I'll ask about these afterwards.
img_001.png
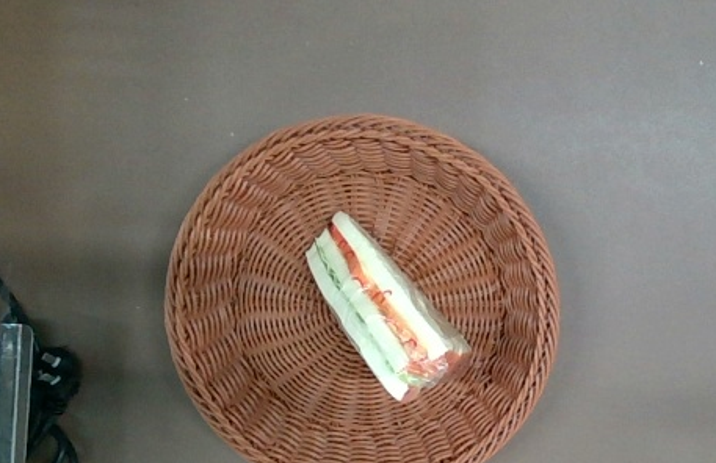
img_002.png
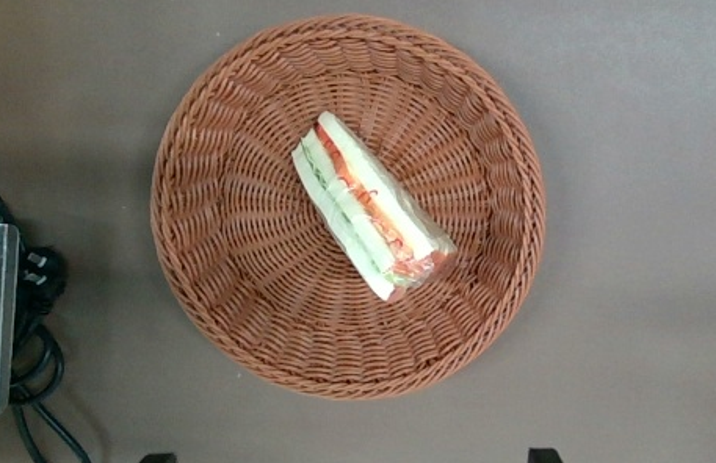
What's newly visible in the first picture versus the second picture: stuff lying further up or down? up
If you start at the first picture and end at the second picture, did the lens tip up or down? down
